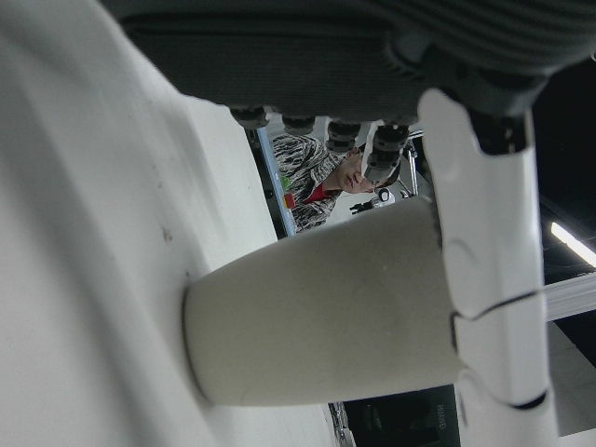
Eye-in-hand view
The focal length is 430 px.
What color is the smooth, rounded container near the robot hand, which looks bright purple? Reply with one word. Cream
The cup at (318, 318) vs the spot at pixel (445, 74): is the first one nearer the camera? Nope
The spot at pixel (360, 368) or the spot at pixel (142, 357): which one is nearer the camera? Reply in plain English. The spot at pixel (142, 357) is closer to the camera.
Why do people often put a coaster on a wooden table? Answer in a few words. To prevent drink marks
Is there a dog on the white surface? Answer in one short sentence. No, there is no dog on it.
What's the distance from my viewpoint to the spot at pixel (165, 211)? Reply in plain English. 18.3 cm from the camera.
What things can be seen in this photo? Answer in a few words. Robot hand, pale cup, white table, person, ceiling light
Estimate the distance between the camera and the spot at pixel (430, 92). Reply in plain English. I'd say 7.7 cm.
